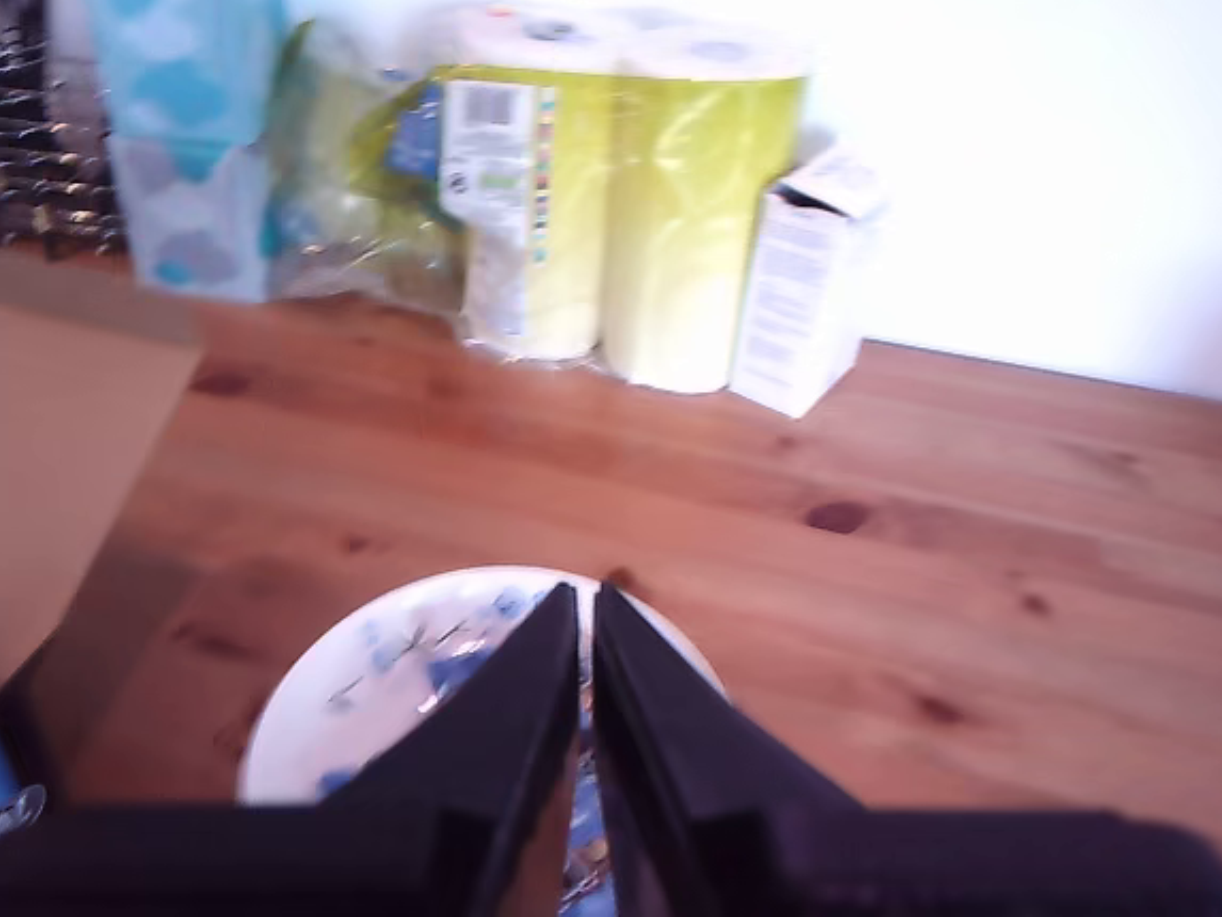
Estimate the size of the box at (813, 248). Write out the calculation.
Actual span ≈ 17.3 cm
Edge pixels: (786, 413), (831, 148)
Apparent span = √((831 - 786)² + (413 - 148)²) = 269 px
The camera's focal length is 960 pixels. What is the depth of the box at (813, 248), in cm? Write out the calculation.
Distance from the camera = focal length · actual span / apparent span = 960 · 17.3 / 269 = 61.7 cm
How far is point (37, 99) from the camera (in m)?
0.766
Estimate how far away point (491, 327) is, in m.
0.682
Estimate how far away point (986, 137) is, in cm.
63.4
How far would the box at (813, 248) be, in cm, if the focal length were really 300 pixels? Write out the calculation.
Distance from the camera = focal length · actual span / apparent span = 300 · 17.3 / 269 = 19.3 cm
